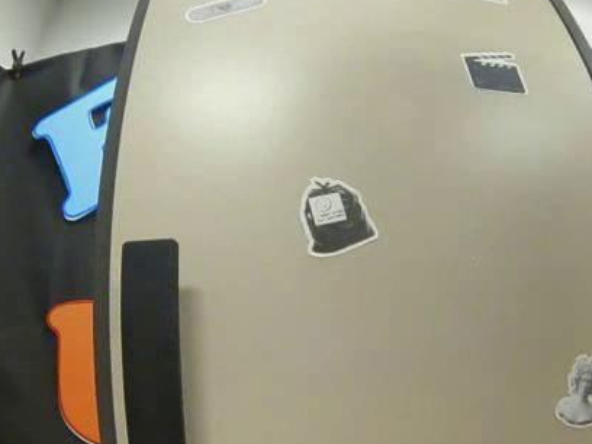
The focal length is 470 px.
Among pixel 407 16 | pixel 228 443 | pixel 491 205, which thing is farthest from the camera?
pixel 407 16

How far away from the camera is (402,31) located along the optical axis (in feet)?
0.994

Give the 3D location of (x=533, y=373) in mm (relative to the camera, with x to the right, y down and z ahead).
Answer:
(132, 89, 219)

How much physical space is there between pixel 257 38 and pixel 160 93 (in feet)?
0.260

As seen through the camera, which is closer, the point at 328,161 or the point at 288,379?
the point at 288,379

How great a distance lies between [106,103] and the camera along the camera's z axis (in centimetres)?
90.6

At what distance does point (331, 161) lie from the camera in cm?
26.6

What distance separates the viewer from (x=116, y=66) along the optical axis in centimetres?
94.8

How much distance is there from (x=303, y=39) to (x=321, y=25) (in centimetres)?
2.1

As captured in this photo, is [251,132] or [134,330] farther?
[251,132]

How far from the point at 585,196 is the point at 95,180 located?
2.684ft

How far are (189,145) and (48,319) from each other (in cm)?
62.4

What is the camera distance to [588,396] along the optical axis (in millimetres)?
212

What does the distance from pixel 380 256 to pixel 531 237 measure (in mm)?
92

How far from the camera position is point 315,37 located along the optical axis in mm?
303

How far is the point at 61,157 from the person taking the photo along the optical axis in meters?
0.857

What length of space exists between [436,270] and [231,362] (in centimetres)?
12.3

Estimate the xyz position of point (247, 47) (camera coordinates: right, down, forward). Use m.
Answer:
(-0.034, -0.140, 0.302)

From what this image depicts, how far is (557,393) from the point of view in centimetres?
21.4

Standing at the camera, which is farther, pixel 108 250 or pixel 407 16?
pixel 407 16

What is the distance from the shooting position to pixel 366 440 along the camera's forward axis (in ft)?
0.696

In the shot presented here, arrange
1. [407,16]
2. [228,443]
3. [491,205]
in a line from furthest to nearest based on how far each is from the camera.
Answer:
[407,16]
[491,205]
[228,443]

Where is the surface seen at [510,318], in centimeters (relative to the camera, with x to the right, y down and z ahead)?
(11.8, 5.6, 23.0)
